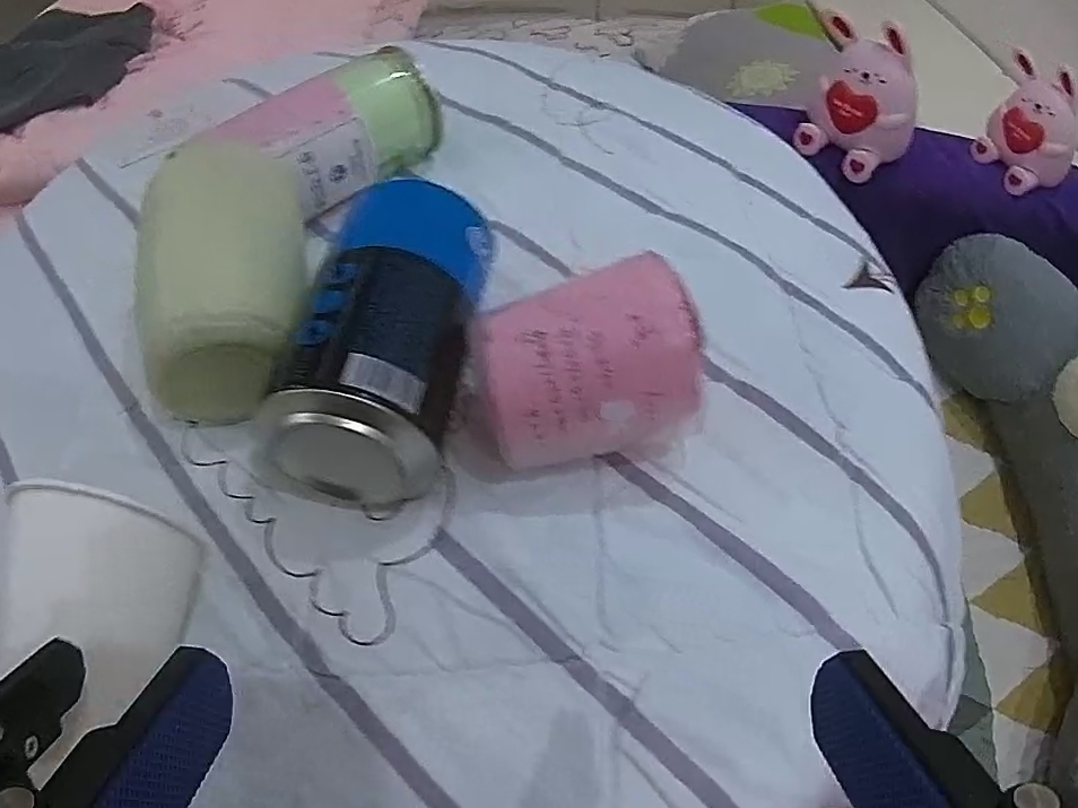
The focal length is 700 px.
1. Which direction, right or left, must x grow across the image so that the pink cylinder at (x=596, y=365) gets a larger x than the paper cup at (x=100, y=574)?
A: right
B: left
A
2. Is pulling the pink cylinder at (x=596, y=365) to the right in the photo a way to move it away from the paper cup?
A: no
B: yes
B
